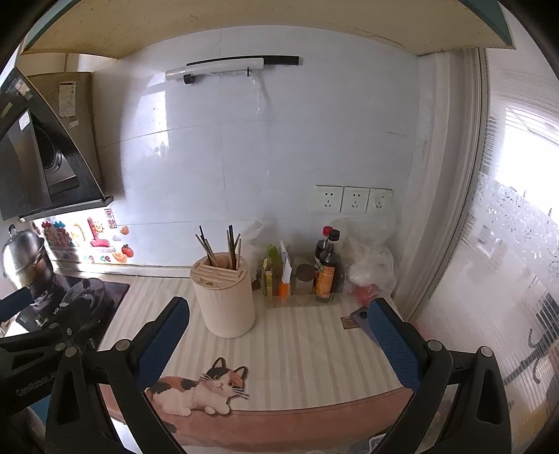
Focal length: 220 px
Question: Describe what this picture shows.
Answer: It shows a kitchen counter against a white tiled wall, with a stove on the left, a utensil holder and bottles at the back, and black gripper parts in the foreground.

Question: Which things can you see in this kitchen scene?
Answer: There is a stove, a metal pot, a holder of utensils, some bottles, plastic bags, wall sockets and a mat with a cartoon animal on it.

Question: Please determine how far apart the surface at (454, 312) and the pale striped mat at (300, 342) are. Answer in a sentence.
Answer: My estimate is 49.2 cm.

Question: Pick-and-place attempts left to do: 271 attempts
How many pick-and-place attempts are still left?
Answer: 271 attempts

Question: Is distance camera to the pale striped mat at (300, 342) smaller than 80 cm? (Y/N)
Answer: Y

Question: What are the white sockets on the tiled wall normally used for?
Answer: They are used to plug in electrical appliances for power.

Question: camera to the surface at (230, 231) distance pls
Answer in a sentence.
Answer: It's roughly 51.4 cm from the lens.

